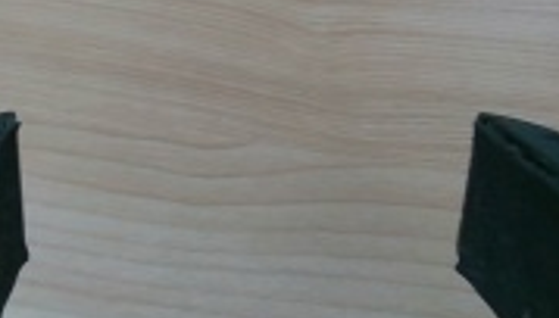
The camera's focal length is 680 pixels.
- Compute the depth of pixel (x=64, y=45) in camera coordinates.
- 21.1 centimetres.
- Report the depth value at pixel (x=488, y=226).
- 9.7 centimetres.
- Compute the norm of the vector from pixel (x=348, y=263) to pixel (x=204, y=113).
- 6.0 centimetres.
